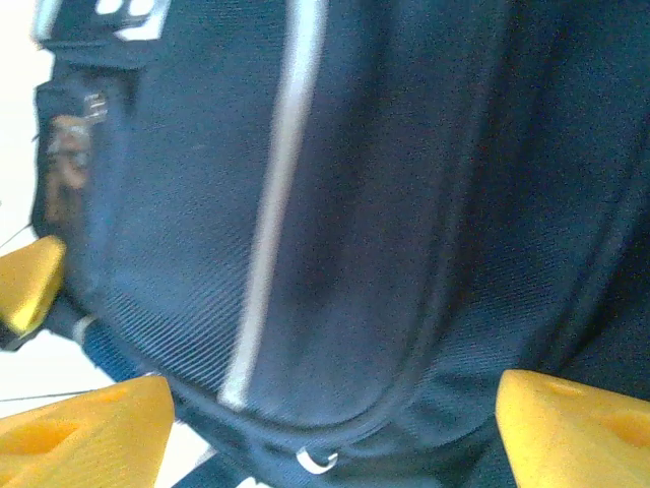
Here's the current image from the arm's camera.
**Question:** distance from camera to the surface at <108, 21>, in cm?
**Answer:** 25.1 cm

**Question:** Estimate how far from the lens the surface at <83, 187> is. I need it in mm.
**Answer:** 236 mm

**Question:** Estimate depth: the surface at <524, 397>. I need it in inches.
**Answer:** 3.2 in

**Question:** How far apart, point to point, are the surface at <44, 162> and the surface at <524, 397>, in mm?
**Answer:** 330 mm

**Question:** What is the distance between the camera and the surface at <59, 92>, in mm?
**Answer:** 282 mm

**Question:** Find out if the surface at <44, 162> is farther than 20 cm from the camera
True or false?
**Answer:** true

